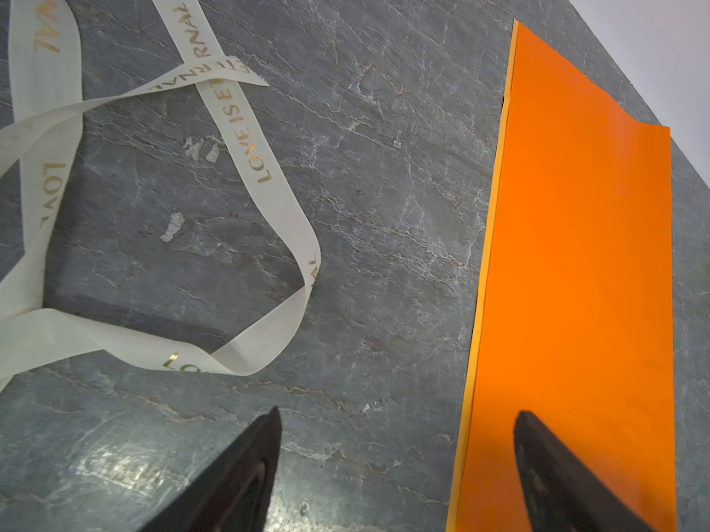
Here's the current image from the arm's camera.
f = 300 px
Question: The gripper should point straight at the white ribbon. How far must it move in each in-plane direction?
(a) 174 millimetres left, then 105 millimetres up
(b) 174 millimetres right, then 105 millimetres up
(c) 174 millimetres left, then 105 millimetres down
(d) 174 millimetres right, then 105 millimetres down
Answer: (a) 174 millimetres left, then 105 millimetres up

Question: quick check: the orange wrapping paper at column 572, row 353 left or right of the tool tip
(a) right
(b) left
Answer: (a) right

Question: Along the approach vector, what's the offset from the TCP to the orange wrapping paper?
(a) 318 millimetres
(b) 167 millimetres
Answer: (b) 167 millimetres

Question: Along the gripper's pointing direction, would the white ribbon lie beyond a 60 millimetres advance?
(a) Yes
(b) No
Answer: (a) Yes

